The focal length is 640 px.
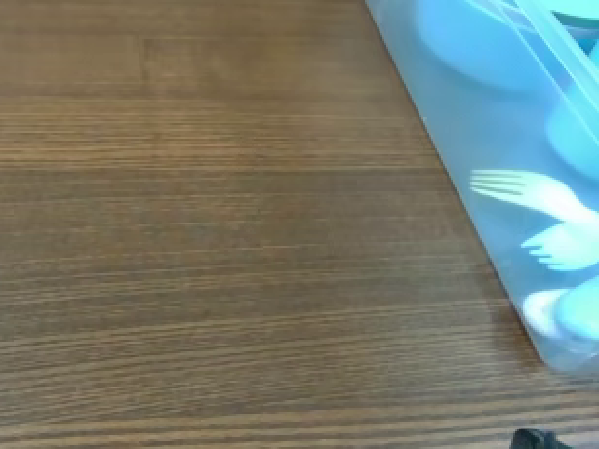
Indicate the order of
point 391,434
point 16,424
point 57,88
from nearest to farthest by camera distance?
point 16,424 → point 391,434 → point 57,88

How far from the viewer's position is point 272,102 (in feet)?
1.116

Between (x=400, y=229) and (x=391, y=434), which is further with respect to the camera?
(x=400, y=229)

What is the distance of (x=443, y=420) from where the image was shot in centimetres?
24.7

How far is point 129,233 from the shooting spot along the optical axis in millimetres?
259

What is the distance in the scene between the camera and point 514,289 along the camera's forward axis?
0.979ft

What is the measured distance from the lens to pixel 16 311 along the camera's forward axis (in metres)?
0.221

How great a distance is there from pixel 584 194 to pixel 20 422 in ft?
0.719

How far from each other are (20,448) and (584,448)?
0.685ft

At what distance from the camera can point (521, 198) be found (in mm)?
290

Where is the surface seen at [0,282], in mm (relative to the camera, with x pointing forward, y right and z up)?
(227, -113, -22)

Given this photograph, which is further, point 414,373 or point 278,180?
point 278,180

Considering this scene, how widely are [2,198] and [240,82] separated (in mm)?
146

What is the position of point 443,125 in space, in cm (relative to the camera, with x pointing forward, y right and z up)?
(34.4, 7.3, 5.1)

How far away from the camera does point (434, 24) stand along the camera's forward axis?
1.120 ft

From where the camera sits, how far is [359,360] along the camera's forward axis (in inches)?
9.99

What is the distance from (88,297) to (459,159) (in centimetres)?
19.6

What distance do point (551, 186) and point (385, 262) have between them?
0.073 metres

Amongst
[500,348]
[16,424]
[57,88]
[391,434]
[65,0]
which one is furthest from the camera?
[65,0]

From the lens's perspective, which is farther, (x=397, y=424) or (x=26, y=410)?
(x=397, y=424)

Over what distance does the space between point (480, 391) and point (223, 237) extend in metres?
0.120

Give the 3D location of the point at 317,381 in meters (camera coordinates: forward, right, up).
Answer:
(0.242, 0.006, -0.059)

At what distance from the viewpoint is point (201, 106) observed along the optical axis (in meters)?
0.323
